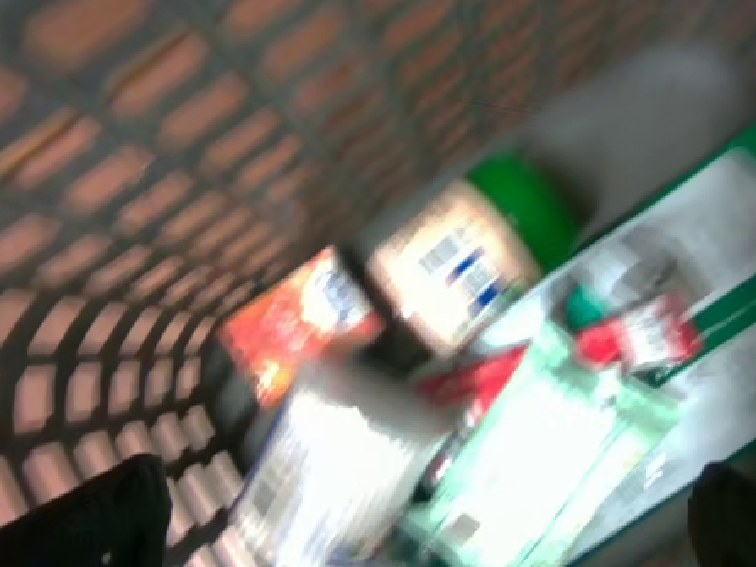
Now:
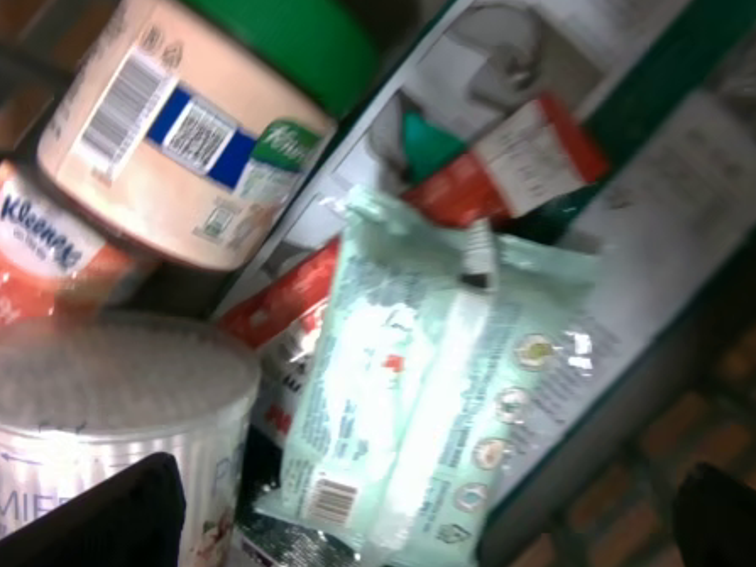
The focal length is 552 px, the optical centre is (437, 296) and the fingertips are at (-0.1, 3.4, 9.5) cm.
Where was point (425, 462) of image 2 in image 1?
[535, 516]
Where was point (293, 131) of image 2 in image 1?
[524, 282]
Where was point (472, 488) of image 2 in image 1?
[557, 545]
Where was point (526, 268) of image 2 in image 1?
[637, 400]
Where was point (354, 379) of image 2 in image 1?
[502, 451]
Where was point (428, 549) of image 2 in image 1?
out of view
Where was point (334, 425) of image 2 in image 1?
[478, 480]
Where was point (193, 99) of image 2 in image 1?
[484, 255]
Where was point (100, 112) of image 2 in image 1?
[433, 250]
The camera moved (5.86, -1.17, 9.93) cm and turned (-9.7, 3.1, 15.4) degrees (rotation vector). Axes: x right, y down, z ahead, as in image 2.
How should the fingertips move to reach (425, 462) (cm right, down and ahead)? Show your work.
Match in image 1: (535, 516)
Lens distortion: small
With the camera's turn undone = (535, 516) rotated by (9.7, -3.1, -15.4) degrees = (541, 386)
Shift in x = 541 − 425 = 116 px
Pixels from centre = 541 − 437 = 104 px
Depth = (focal length × move right − pixels from centre × move ahead) / shift = (552 × 5.86 − 104 × 9.93) / 116 = (3234.72 − 1032.72) / 116 = 2202 / 116 = 19.0 cm
Right of the camera = (x − centre x) × depth / focal length = (425 − 437) × 19.0 / 552 = -0.4 cm
Down from the camera = (y − centre y) × depth / focal length = (462 − 296) × 19.0 / 552 = 5.7 cm
From the fingertips = (right, down, depth) − fingertips = (-0.4, 5.7, 19.0) − (-0.1, 3.4, 9.5) = (-0.3, 2.3, 9.5) cm
If I closed now, would that point be between the fingertips? no
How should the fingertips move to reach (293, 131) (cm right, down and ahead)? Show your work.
Match in image 1: (524, 282)
Lens distortion: small
With the camera's turn undone = (524, 282) rotated by (9.7, -3.1, -15.4) degrees = (476, 170)
Shift in x = 476 − 293 = 183 px
Pixels from centre = 476 − 437 = 39 px
Depth = (focal length × move right − pixels from centre × move ahead) / shift = (552 × 5.86 − 39 × 9.93) / 183 = (3234.72 − 387.27) / 183 = 2847.45 / 183 = 15.6 cm
Right of the camera = (x − centre x) × depth / focal length = (293 − 437) × 15.6 / 552 = -4.1 cm
Down from the camera = (y − centre y) × depth / focal length = (131 − 296) × 15.6 / 552 = -4.7 cm
From the fingertips = (right, down, depth) − fingertips = (-4.1, -4.7, 15.6) − (-0.1, 3.4, 9.5) = (-4.0, -8.1, 6.1) cm
If I closed now, would that point be between the fingertips? no
